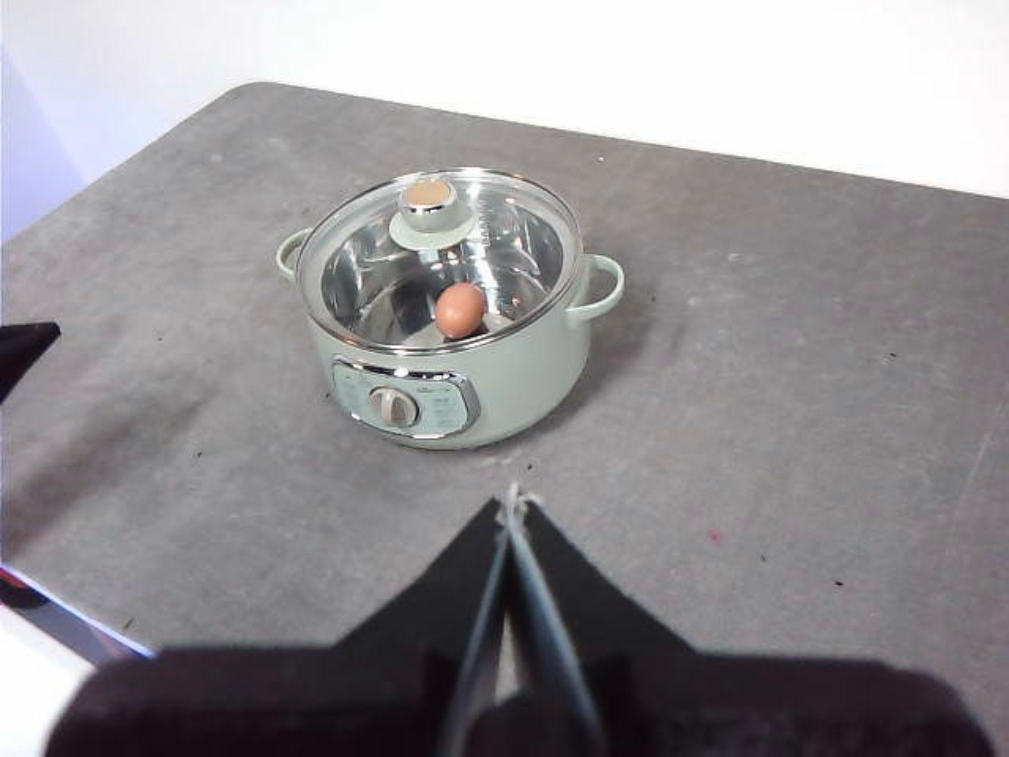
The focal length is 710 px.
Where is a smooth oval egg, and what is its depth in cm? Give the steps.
Pixel: (461, 308)
Edges: (434, 311), (484, 311)
Size in pixels = 484 - 434 = 50 px
Real size: about 4.5 cm
Distance = focal length * real size / size in pixels = 710 * 4.5 / 50 = 63.9 cm
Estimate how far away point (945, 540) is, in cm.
52.1
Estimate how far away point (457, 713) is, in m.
0.078
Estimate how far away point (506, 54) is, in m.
0.937
